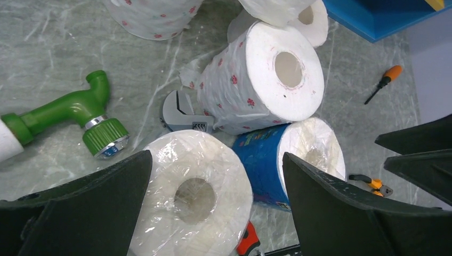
If the gripper closed right now aiming at the blue-wrapped paper towel roll at <305, 138>, on which side of the blue-wrapped paper towel roll at <305, 138>, from the camera's view, would the gripper close, right or left? Return JSON.
Answer: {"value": "left"}
From the camera's view, a person staring at the green pipe fitting at <79, 106> hears 'look at the blue-wrapped paper towel roll at <305, 138>'. Which way do they turn, right or left? Return JSON.
Answer: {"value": "right"}
A vertical line starts at the photo's centre and slides sideways. To cross the green pipe fitting at <79, 106> before reaching a side edge, which way should it slide, right or left? Return JSON.
Answer: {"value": "left"}
